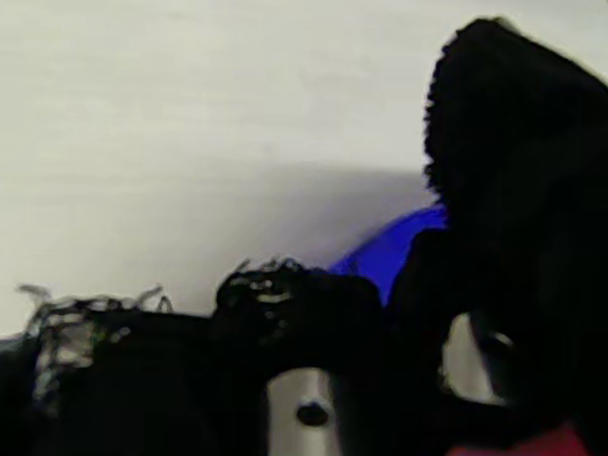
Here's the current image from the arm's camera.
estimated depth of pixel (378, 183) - 29.8 cm
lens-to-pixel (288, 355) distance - 8.7 cm
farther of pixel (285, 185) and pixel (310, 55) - Pixel (285, 185)
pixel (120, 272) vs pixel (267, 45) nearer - Pixel (267, 45)
